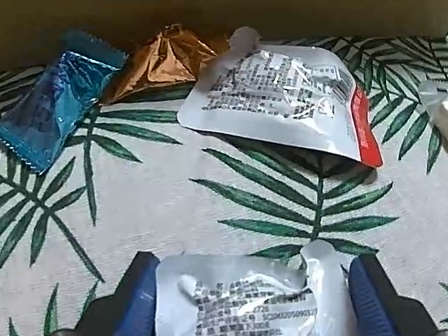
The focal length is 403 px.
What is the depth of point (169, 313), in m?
0.11
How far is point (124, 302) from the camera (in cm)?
8.9
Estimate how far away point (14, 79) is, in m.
0.17
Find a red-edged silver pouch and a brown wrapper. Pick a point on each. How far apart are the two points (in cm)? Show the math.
Red-edged silver pouch: pixel (273, 97), depth ≈ 16.5 cm
Brown wrapper: pixel (162, 64), depth ≈ 17.6 cm
Gap across the image ≈ 5.3 cm
Depth gap = 17.6 - 16.5 = 1.1 cm
Total distance = sqrt(gap across the image^2 + depth gap^2) = sqrt(5.3^2 + 1.1^2) = 5.4 cm
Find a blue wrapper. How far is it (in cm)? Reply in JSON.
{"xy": [57, 103], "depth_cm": 15.2}
